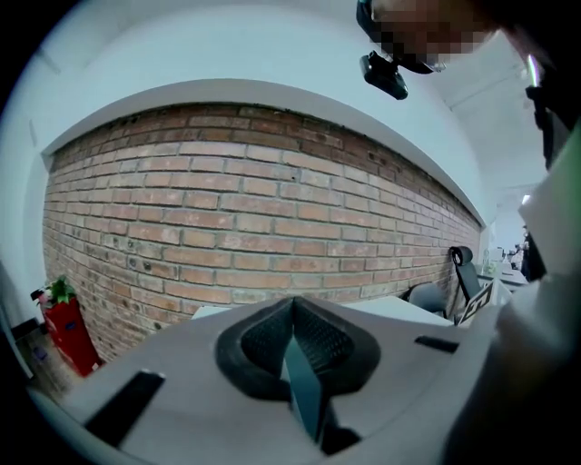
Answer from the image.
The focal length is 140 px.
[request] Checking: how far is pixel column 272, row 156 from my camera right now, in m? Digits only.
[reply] 0.41
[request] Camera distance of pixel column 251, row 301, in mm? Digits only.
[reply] 399
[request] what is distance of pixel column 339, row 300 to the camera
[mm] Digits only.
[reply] 470
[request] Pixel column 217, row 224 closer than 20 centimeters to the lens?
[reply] No
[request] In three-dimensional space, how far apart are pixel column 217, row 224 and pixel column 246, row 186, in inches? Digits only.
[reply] 6
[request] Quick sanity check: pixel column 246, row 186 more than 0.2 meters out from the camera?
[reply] Yes
